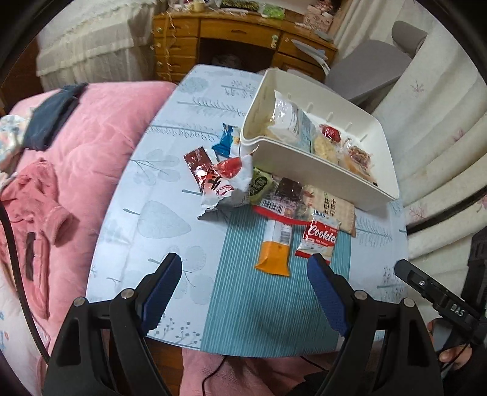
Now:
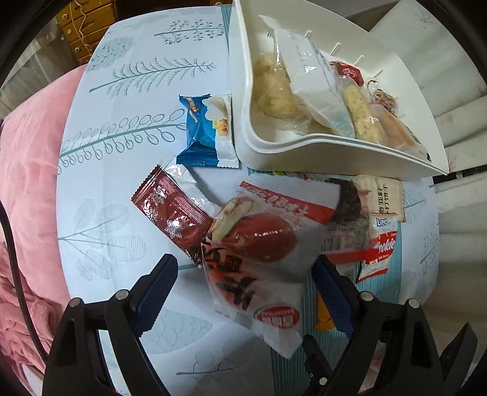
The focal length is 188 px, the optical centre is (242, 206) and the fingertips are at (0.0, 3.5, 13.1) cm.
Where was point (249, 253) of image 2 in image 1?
[224, 171]
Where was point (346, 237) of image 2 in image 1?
[286, 209]
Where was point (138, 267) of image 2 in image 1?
[170, 185]
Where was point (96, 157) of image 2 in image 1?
[172, 134]
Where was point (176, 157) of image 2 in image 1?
[212, 147]
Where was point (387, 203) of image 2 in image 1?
[334, 211]
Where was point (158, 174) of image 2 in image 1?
[201, 149]
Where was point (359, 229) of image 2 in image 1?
[297, 208]
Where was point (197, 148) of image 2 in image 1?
[222, 145]
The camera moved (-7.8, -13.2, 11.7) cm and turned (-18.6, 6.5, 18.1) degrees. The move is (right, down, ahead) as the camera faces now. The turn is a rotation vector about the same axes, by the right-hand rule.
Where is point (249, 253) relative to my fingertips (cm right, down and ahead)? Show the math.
Match in image 1: (224, 171)
Lens distortion: small
Corrected for the turn = (224, 171) rotated by (18.6, -6.5, -18.1) degrees = (177, 113)
Disparity in y = 113 - 253 = -140 px
Pixels from centre = 113 - 206 = -93 px
Depth = (focal length · move down - pixels from centre · move ahead) / disparity = (188 · (-13.2) - (-93) · 11.7) / (-140) = (-2481.6 - (-1088.1)) / (-140) = -1393.5 / (-140) = 10.0 cm
Right of the camera = (x - centre x) · depth / focal length = (249 - 242) · 10.0 / 188 = 0.4 cm
Down from the camera = (y - centre y) · depth / focal length = (253 - 206) · 10.0 / 188 = 2.5 cm
Offset = (right, down, depth) - fingertips = (0.4, 2.5, 10.0) - (0.0, 3.5, 13.1) = (0.4, -1.0, -3.1) cm
Between the fingers? maybe
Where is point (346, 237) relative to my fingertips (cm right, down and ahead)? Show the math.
Match in image 1: (286, 209)
Lens distortion: noticeable, but triangulation still works here
Corrected for the turn = (286, 209) rotated by (18.6, -6.5, -18.1) degrees = (255, 136)
Disparity in y = 136 - 237 = -101 px
Pixels from centre = 136 - 206 = -70 px
Depth = (focal length · move down - pixels from centre · move ahead) / disparity = (188 · (-13.2) - (-70) · 11.7) / (-101) = (-2481.6 - (-819)) / (-101) = -1662.6 / (-101) = 16.5 cm
Right of the camera ≈ 10.3 cm
Down from the camera ≈ 3.0 cm
Offset = (right, down, depth) - fingertips = (10.3, 3.0, 16.5) - (0.0, 3.5, 13.1) = (10.3, -0.5, 3.4) cm
Between the fingers? no
